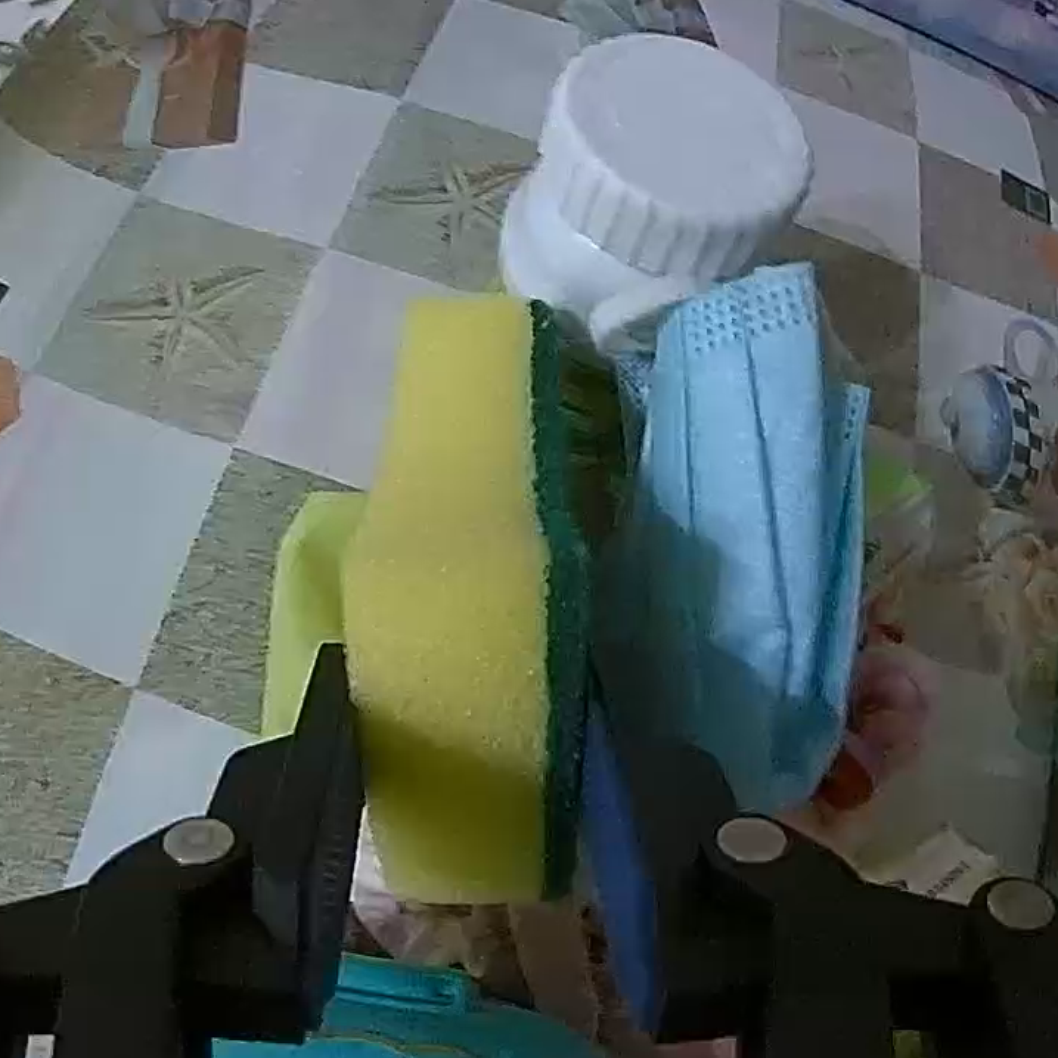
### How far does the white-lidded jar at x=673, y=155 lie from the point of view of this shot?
Around 15 cm

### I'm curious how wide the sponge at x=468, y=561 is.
Around 3 cm

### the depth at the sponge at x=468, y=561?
Around 11 cm

